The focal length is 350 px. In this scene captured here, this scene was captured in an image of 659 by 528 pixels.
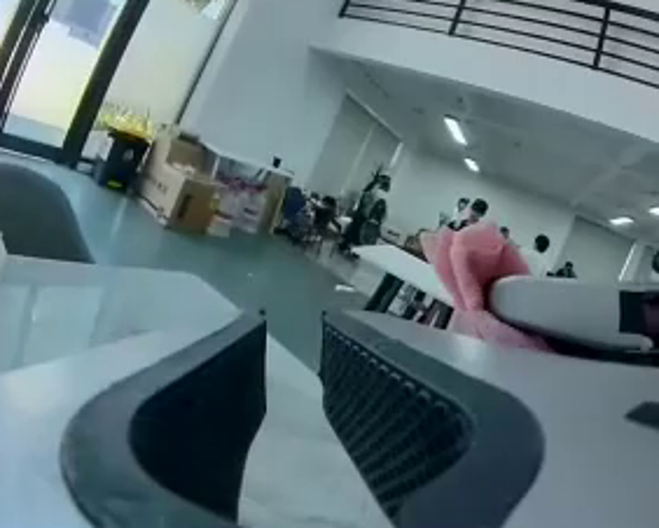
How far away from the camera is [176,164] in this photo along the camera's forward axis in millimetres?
2873

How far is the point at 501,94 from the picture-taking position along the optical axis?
2.915m

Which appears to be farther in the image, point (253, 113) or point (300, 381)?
point (253, 113)

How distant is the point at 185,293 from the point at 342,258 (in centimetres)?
413.7

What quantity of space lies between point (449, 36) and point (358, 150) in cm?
258.3

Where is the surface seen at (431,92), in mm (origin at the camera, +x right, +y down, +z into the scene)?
(1343, -2095, 4016)

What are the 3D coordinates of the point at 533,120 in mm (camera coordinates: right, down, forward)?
(2334, -1449, 3444)

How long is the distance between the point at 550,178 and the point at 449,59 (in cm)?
304.1

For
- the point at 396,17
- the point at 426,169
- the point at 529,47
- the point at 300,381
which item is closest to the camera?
the point at 300,381

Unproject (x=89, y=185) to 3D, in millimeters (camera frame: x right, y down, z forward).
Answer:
(-2124, -571, 2691)

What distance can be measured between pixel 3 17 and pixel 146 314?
9.649 ft

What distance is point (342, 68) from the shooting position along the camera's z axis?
4.285 metres

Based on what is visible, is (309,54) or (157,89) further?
(309,54)

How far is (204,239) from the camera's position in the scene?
305.2 cm

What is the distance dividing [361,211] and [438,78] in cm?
247.6

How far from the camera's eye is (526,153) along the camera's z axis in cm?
448.7

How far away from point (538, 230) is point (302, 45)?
467.7cm

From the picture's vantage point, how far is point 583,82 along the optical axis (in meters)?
2.527

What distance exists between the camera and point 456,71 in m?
3.059

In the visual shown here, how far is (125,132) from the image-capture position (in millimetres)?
2685

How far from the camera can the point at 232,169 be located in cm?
329.9

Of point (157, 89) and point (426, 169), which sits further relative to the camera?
point (426, 169)

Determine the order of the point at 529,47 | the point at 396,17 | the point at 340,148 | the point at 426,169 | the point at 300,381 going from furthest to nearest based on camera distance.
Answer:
the point at 426,169 > the point at 340,148 > the point at 396,17 > the point at 529,47 > the point at 300,381
